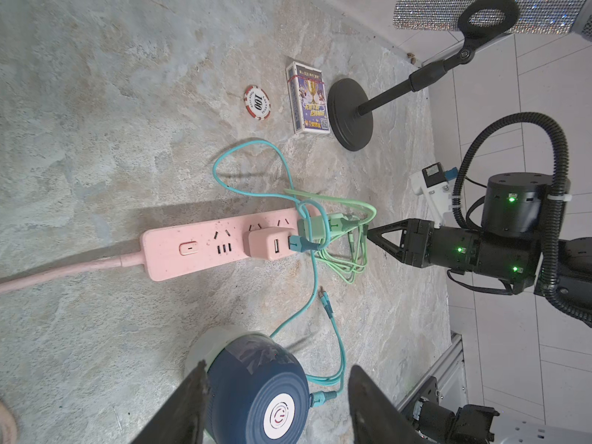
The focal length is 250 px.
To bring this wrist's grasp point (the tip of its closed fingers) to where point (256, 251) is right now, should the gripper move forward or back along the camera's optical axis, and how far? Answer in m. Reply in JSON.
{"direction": "forward", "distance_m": 0.155}

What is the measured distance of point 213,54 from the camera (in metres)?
0.285

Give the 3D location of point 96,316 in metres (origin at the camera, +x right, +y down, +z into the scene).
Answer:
(-0.169, 0.075, 0.195)

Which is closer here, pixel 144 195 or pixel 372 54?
pixel 144 195

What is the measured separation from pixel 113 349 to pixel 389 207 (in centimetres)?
49.7

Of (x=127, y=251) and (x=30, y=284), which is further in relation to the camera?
(x=127, y=251)

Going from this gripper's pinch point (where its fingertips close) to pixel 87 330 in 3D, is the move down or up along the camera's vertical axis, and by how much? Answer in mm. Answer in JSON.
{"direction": "down", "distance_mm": 30}

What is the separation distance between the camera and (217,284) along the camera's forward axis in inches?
10.58

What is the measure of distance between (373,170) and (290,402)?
414 mm

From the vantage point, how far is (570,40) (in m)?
0.551

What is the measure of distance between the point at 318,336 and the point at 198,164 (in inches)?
11.01

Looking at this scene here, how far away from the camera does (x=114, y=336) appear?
0.665 ft

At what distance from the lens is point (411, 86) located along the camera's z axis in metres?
0.370

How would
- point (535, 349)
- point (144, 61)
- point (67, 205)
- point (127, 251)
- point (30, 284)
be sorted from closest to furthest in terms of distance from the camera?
1. point (30, 284)
2. point (67, 205)
3. point (127, 251)
4. point (144, 61)
5. point (535, 349)

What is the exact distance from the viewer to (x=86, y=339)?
18.9 centimetres

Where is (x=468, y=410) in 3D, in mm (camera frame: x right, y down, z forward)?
(330, 340, 485)

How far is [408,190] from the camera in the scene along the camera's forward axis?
589 mm

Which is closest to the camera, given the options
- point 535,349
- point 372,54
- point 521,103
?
point 372,54

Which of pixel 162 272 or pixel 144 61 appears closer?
pixel 162 272

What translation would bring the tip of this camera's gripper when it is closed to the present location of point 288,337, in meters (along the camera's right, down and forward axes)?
(-0.004, 0.093, 0.239)

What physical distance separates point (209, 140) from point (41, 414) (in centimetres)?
26.4

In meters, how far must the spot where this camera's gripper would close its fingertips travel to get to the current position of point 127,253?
0.193

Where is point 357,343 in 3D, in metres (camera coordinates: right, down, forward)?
(0.106, 0.199, 0.431)

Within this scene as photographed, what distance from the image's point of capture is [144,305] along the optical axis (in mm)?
220

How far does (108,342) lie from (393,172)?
54.4cm

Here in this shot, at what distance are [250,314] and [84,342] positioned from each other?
6.26 inches

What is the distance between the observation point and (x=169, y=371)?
0.230 metres
